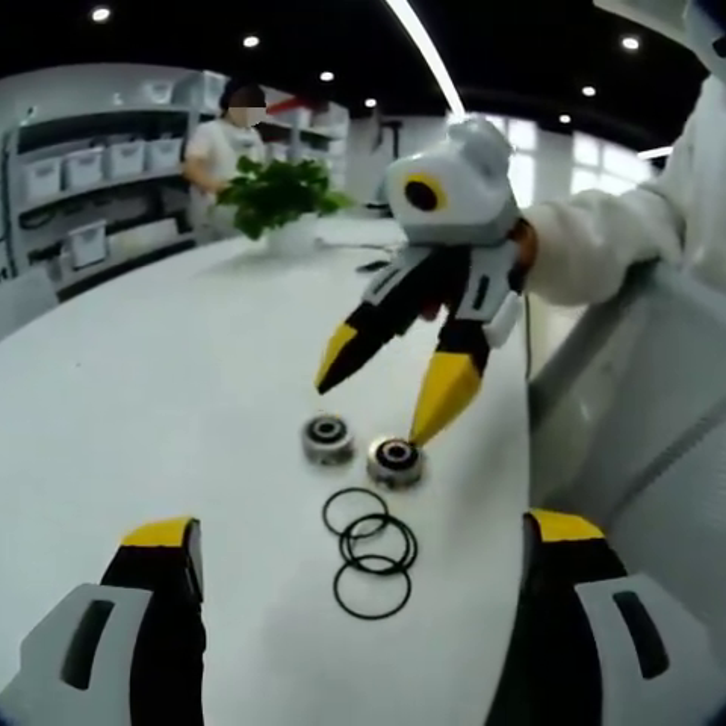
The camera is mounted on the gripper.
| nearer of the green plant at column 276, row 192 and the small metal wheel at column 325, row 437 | small metal wheel |
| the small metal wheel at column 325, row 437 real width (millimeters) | 36 |
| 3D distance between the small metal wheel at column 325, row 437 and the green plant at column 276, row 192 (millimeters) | 717 |
